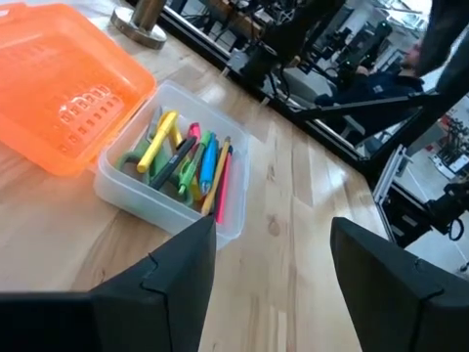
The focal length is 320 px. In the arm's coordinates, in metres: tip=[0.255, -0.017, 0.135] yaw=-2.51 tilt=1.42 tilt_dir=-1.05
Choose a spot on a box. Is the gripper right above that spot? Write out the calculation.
Box: pixel (120, 190)
Going straight down, the gripper lands: below the image
Error right in the image: about -0.057 m
Error up in the image: about 0.120 m
Image right, in the arm's axes = (cos(yaw), sin(yaw)) = (cos(-2.51), sin(-2.51)) = (-0.807, -0.590)
Image up, in the arm's axes = (-sin(yaw), cos(yaw)) = (0.590, -0.807)
Move = error right * image right + error up * image up = -0.057 * (-0.807, -0.590) + 0.120 * (0.590, -0.807) = (0.117, -0.063) m
Target = tip + move = (0.255, -0.017) + (0.117, -0.063) = (0.372, -0.080) m
Length of the move = sqrt(0.117^2 + (-0.063)^2) = 0.133 m
Lined up (within 0.02 m)? 0.133 >= 0.02, so no
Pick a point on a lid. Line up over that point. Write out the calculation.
Lid: pixel (37, 77)
Going straight down, the gripper lands: below the image
Error right in the image: about -0.177 m
Error up in the image: about 0.221 m
Image right, in the arm's axes = (cos(yaw), sin(yaw)) = (cos(-2.51), sin(-2.51)) = (-0.807, -0.590)
Image up, in the arm's axes = (-sin(yaw), cos(yaw)) = (0.590, -0.807)
Move = error right * image right + error up * image up = -0.177 * (-0.807, -0.590) + 0.221 * (0.590, -0.807) = (0.273, -0.074) m
Target = tip + move = (0.255, -0.017) + (0.273, -0.074) = (0.528, -0.091) m
Length of the move = sqrt(0.273^2 + (-0.074)^2) = 0.283 m
Already lined up (within 0.02 m)? 0.283 >= 0.02, so no
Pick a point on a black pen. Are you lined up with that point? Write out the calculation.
Black pen: pixel (159, 180)
Going straight down, the gripper lands: below the image
Error right in the image: about -0.033 m
Error up in the image: about 0.159 m
Image right, in the arm's axes = (cos(yaw), sin(yaw)) = (cos(-2.51), sin(-2.51)) = (-0.807, -0.590)
Image up, in the arm's axes = (-sin(yaw), cos(yaw)) = (0.590, -0.807)
Move = error right * image right + error up * image up = -0.033 * (-0.807, -0.590) + 0.159 * (0.590, -0.807) = (0.120, -0.109) m
Target = tip + move = (0.255, -0.017) + (0.120, -0.109) = (0.375, -0.126) m
Length of the move = sqrt(0.120^2 + (-0.109)^2) = 0.162 m
Lined up (within 0.02 m)? 0.162 >= 0.02, so no
